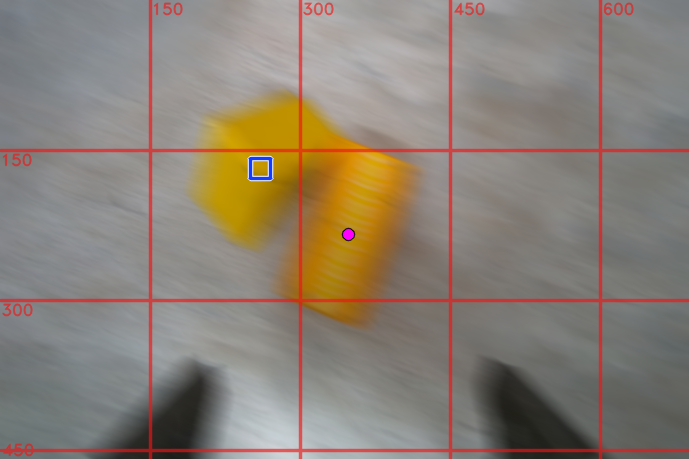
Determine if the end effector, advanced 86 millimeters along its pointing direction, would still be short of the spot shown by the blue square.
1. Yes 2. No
2
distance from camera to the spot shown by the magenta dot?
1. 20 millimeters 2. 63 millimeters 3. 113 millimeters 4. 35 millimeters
3
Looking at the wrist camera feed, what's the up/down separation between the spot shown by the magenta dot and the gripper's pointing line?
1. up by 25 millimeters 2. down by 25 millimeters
1
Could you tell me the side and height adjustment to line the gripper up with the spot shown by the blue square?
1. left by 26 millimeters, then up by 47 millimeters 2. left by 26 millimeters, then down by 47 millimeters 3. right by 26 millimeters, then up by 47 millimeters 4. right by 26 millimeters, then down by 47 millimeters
1
